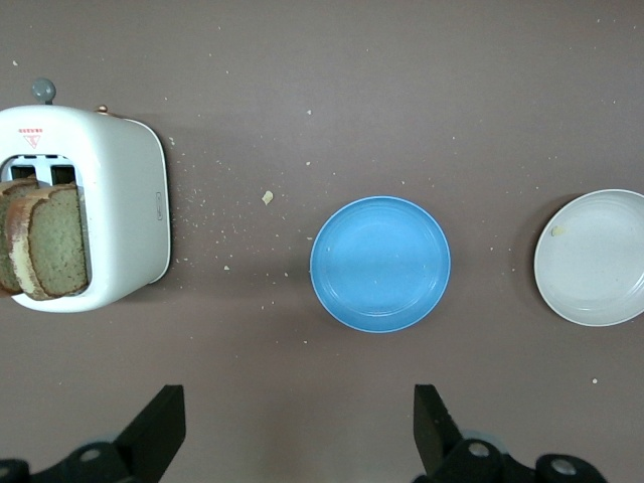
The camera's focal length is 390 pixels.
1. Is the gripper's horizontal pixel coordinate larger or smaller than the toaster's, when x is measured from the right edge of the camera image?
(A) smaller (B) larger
A
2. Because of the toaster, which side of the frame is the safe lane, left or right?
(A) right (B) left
A
